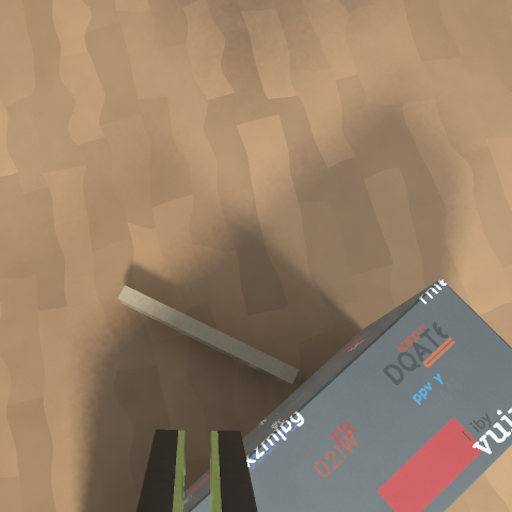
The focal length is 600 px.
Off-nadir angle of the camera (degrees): 15
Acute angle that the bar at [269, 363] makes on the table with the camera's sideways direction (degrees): 25
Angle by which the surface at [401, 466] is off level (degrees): 0
